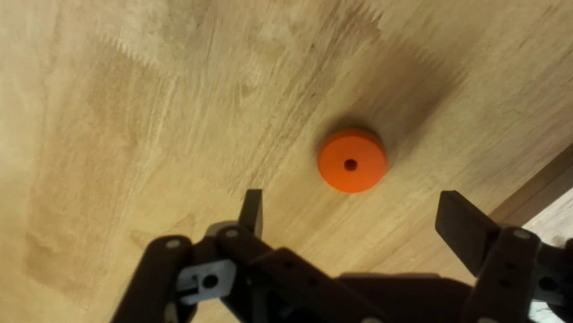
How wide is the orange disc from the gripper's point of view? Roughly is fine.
About 0.04 meters.
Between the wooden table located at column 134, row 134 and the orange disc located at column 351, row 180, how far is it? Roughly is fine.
Straight line: 0.14 meters.
